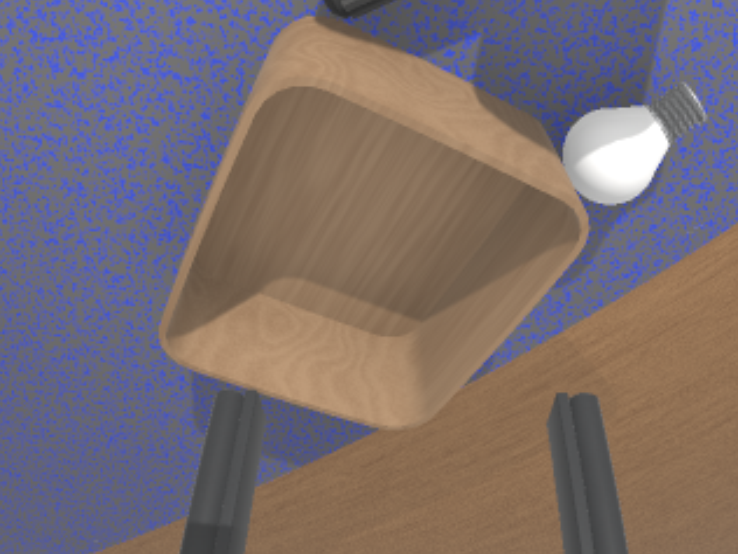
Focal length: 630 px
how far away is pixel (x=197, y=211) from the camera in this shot 0.246 m
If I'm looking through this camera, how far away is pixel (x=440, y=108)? 0.177 m
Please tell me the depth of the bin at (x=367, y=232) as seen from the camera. 0.249 m
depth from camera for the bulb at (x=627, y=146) 0.193 m
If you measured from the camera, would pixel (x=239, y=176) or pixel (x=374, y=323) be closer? pixel (x=239, y=176)
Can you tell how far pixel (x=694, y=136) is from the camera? 0.223 m
